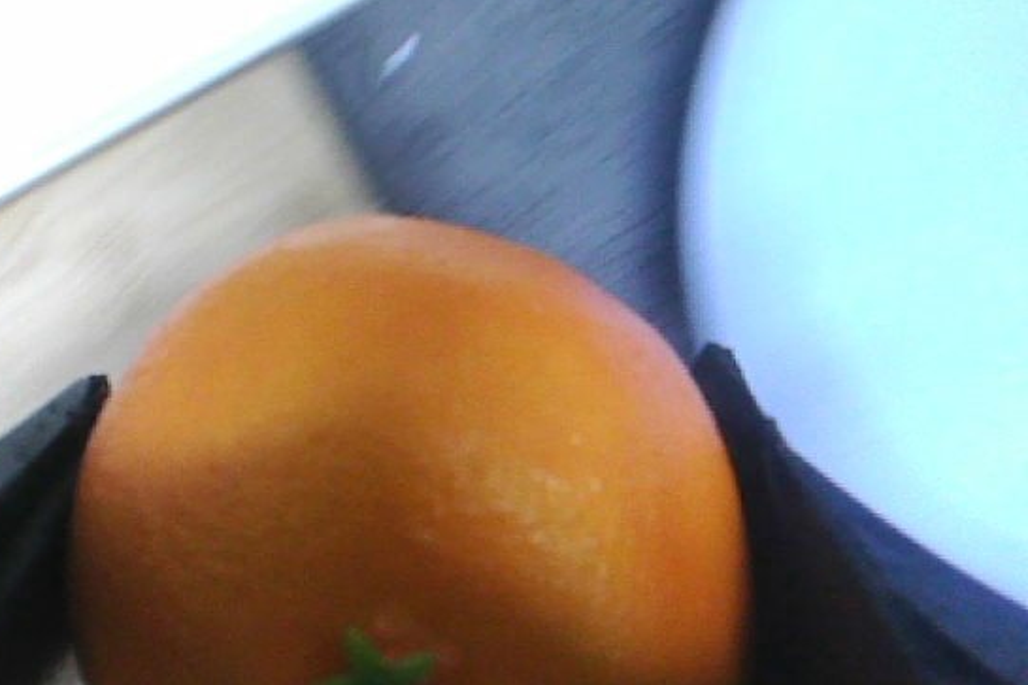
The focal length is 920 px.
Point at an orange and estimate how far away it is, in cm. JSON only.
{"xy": [400, 436], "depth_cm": 7.8}
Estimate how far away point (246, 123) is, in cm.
19.7
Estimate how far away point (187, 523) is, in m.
0.080
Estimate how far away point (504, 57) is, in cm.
21.2
